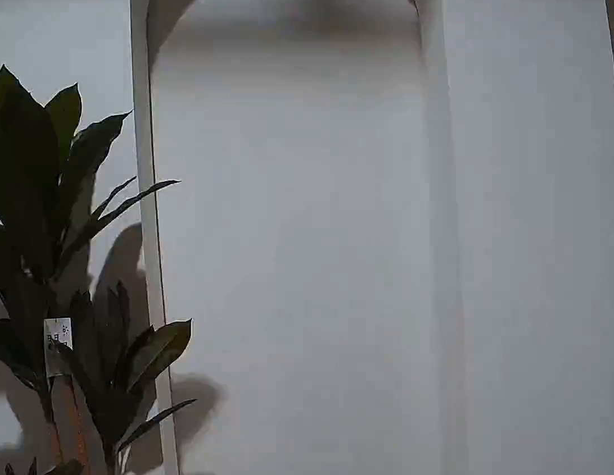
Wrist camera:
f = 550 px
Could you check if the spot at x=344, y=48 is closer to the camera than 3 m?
Yes.
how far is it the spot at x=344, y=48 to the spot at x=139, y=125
Approximately 0.63 m.
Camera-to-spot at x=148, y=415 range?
Approximately 1.32 m.
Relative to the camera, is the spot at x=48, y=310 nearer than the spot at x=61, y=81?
Yes.
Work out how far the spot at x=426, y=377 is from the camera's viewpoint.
Approximately 1.56 m.
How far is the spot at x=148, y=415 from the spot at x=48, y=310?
Approximately 0.36 m.
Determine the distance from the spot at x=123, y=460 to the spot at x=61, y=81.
Approximately 0.96 m.
